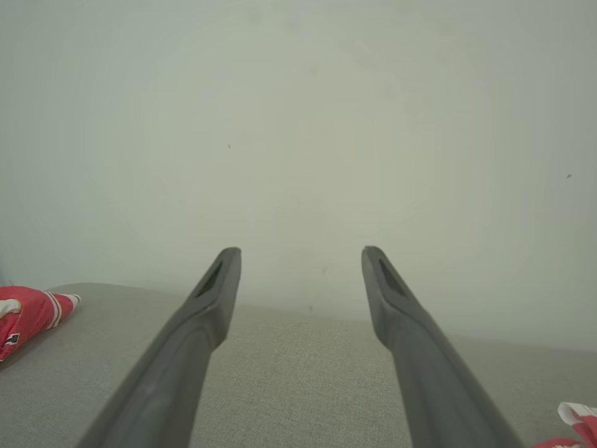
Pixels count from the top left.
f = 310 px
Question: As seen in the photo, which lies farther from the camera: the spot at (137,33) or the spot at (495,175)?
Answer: The spot at (137,33)

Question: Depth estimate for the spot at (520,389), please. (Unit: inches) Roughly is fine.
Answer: Roughly 12 in

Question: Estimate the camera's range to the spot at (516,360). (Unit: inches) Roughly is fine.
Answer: Roughly 14 in

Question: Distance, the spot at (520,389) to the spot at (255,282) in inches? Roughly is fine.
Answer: Roughly 19 in

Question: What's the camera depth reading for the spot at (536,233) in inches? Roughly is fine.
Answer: Roughly 18 in

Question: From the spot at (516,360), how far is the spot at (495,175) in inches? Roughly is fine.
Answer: Roughly 10 in

